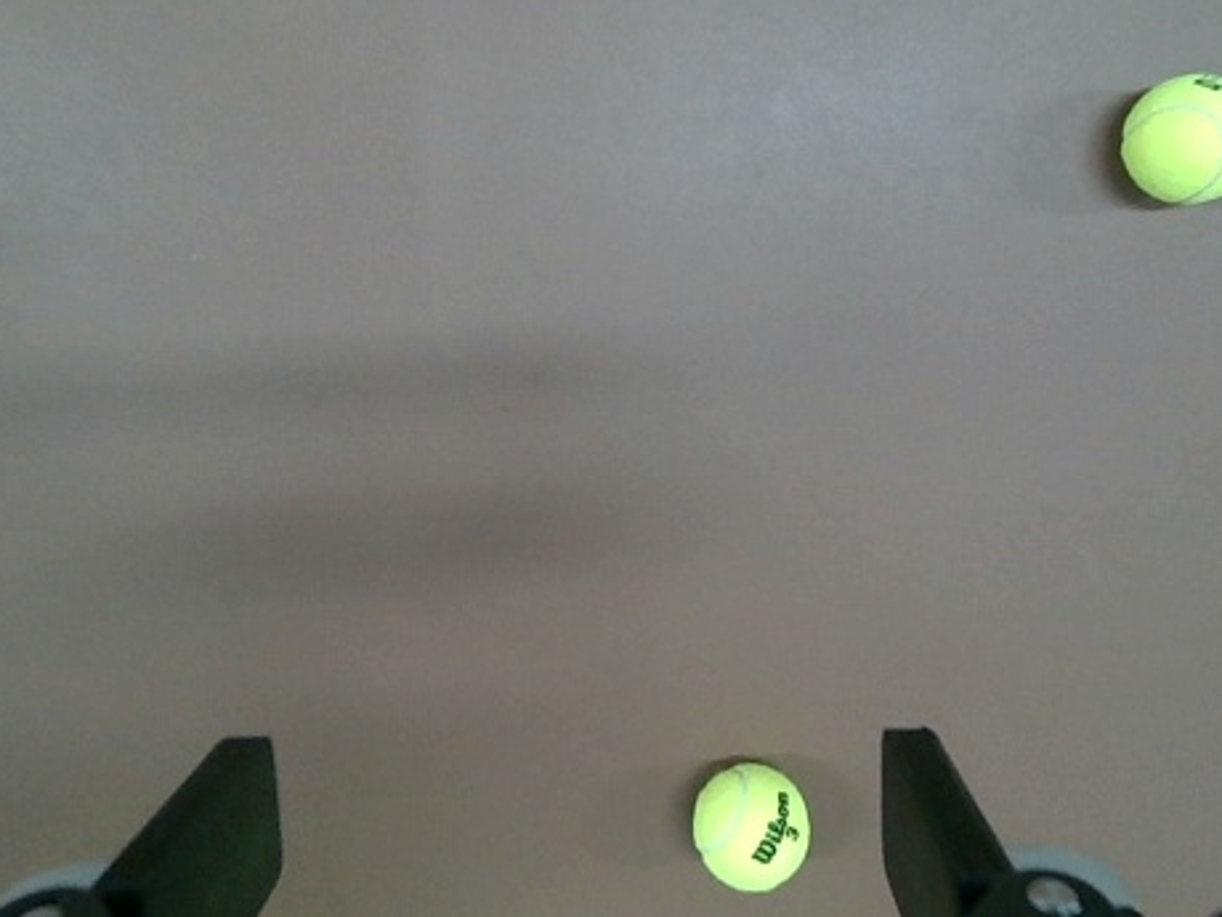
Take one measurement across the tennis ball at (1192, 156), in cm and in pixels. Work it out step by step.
True size ≈ 6.5 cm
Endpoints: (1192, 75), (1192, 203)
Apparent size = 203 − 75 = 128 px
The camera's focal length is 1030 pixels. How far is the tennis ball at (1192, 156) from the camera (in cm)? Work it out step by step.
Depth = focal length × true size ÷ apparent size = 1030 × 6.5 ÷ 128 = 52.3 cm
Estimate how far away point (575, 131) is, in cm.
56.6
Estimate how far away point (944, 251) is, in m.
0.576
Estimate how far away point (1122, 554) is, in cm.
60.4
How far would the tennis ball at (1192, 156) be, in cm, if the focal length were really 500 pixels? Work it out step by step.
Depth = focal length × true size ÷ apparent size = 500 × 6.5 ÷ 128 = 25.4 cm
